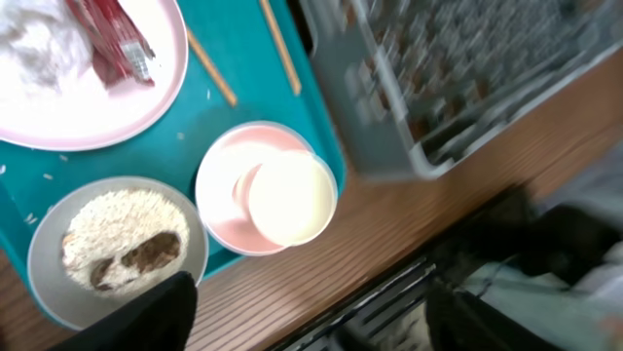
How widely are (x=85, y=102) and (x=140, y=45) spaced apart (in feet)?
0.222

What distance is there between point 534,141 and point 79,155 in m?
0.645

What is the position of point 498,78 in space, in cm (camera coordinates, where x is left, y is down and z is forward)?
(-27.2, -14.3, 45.7)

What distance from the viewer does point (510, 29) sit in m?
0.478

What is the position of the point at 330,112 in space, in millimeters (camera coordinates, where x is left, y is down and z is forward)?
(-22, -75, 371)

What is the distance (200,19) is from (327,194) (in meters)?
0.210

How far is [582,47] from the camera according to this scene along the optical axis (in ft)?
1.672

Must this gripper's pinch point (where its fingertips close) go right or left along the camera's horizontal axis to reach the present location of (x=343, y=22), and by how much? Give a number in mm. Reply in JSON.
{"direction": "right", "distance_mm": 30}

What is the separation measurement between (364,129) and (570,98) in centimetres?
51.2

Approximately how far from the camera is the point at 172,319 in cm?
8.0

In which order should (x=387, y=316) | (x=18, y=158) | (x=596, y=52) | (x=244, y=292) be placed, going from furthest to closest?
1. (x=596, y=52)
2. (x=387, y=316)
3. (x=244, y=292)
4. (x=18, y=158)

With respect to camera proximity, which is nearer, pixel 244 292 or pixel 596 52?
pixel 244 292

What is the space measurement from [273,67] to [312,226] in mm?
174

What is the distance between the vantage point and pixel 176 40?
28.4 centimetres

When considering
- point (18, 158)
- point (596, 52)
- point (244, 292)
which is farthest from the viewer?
point (596, 52)

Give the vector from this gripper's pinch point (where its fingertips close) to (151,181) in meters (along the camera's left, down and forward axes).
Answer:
(0.134, -0.029, 0.170)

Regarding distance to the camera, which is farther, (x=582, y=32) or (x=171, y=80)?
(x=582, y=32)

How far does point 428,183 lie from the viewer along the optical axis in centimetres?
43.6

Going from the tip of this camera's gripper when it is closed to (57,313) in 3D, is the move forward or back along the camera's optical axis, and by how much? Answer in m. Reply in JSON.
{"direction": "forward", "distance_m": 0.127}

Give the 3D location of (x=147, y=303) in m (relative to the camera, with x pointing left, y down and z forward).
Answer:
(0.037, 0.029, 0.071)

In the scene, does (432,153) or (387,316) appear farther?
(387,316)

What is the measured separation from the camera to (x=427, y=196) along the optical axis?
435 mm

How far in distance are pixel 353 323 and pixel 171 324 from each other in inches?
12.81

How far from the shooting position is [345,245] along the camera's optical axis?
1.243ft

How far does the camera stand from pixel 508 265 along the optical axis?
37.4cm

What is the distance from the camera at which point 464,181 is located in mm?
466

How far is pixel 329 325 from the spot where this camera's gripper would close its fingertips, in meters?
0.293
